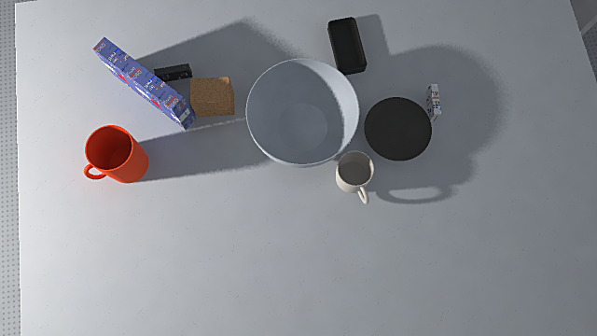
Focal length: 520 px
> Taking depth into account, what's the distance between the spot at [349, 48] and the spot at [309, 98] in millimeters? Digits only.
165
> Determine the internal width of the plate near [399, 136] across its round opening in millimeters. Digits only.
151
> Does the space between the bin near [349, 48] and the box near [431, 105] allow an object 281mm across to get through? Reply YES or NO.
NO
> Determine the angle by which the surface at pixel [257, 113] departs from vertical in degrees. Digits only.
33
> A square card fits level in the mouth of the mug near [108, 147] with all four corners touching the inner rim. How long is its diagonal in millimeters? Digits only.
92
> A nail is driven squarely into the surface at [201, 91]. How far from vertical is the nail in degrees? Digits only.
0
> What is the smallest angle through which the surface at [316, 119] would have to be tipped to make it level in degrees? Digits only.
0
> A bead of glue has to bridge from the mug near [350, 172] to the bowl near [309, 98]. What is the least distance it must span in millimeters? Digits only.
6
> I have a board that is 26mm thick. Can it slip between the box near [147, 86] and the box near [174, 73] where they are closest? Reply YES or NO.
NO
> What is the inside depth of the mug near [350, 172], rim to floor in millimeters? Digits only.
76
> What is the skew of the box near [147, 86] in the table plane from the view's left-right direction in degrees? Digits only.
38
